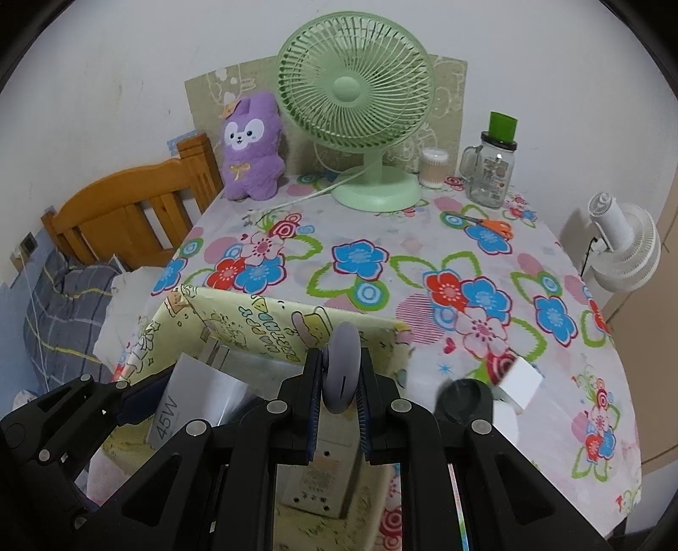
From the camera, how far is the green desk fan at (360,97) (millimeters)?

253

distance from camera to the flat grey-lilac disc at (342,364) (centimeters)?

9.1

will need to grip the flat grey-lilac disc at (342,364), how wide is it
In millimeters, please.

12

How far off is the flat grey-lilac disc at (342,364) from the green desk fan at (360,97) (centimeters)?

30.7

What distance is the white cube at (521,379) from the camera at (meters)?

0.193

